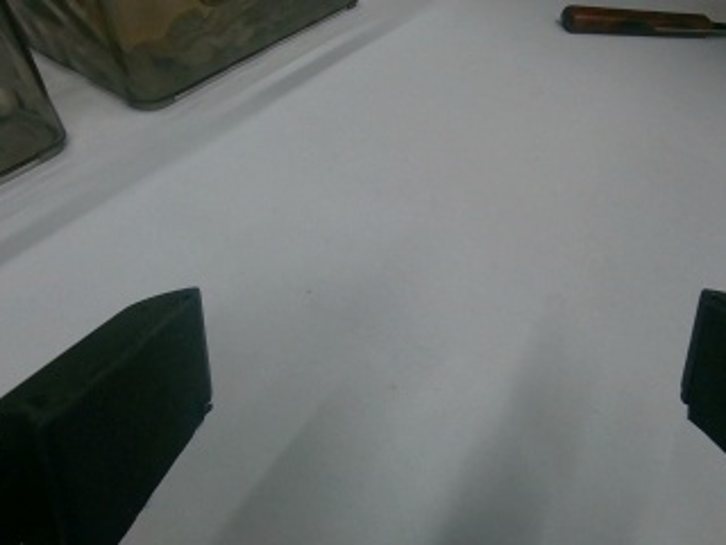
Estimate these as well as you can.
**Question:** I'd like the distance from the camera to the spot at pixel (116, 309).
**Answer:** 14.3 centimeters

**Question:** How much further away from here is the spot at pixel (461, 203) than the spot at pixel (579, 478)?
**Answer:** 6.1 centimeters

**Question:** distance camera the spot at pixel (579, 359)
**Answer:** 14.4 centimeters

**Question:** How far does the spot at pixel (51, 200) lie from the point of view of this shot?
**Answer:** 16.8 centimeters

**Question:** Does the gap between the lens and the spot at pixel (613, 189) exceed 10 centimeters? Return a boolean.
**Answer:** True

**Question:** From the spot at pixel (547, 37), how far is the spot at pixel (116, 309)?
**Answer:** 26.8 centimeters

